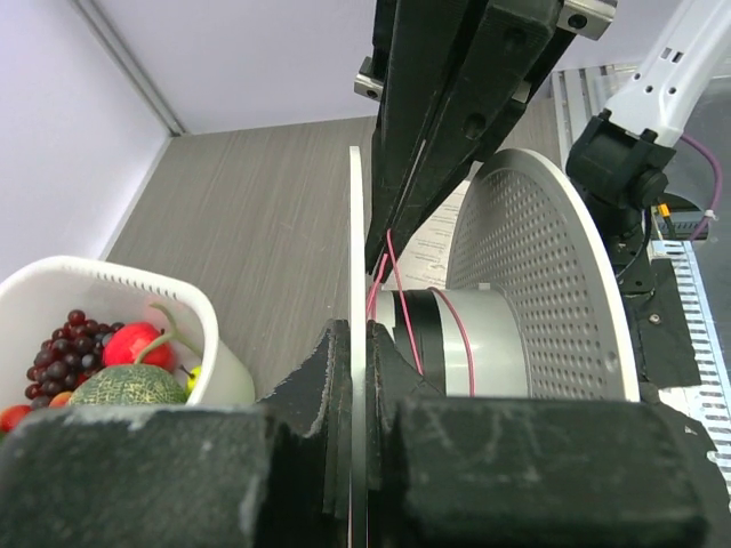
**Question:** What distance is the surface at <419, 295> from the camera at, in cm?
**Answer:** About 18.5 cm.

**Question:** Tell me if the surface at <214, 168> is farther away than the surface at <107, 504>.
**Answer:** Yes.

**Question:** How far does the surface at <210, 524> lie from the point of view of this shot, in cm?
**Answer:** About 2.9 cm.

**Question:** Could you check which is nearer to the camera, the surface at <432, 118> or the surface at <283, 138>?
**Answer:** The surface at <432, 118>.

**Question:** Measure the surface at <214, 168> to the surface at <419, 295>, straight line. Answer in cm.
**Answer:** About 70.7 cm.

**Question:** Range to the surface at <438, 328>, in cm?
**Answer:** About 16.8 cm.

